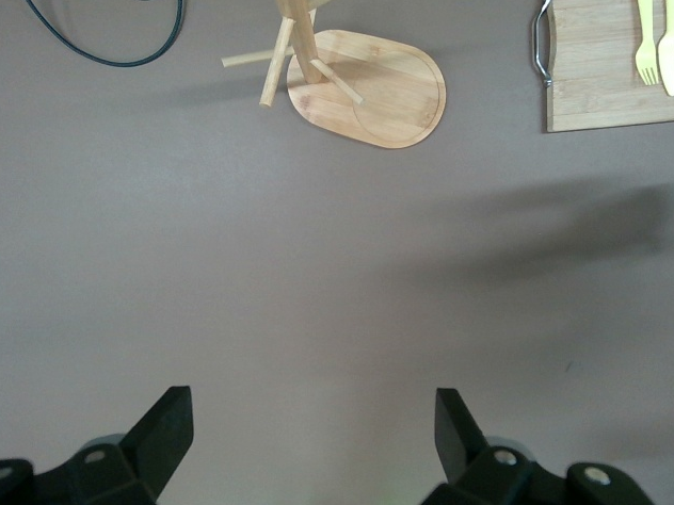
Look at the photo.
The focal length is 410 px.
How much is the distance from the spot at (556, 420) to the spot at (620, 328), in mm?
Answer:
about 177 mm
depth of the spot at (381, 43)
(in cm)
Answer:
about 55.3 cm
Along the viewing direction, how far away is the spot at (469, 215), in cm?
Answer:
about 60.3 cm
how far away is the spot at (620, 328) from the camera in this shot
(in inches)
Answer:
about 24.8 in
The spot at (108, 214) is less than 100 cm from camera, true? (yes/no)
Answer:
yes
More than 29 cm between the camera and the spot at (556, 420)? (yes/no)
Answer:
yes
